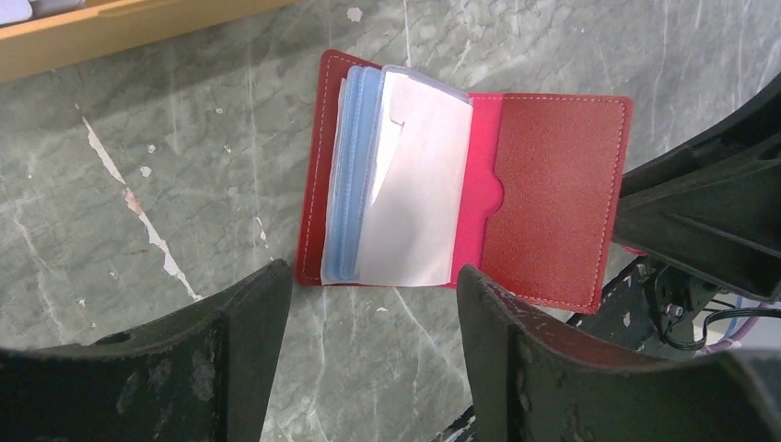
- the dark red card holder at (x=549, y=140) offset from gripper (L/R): Right: 0.083 m.
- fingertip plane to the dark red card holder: 0.073 m.
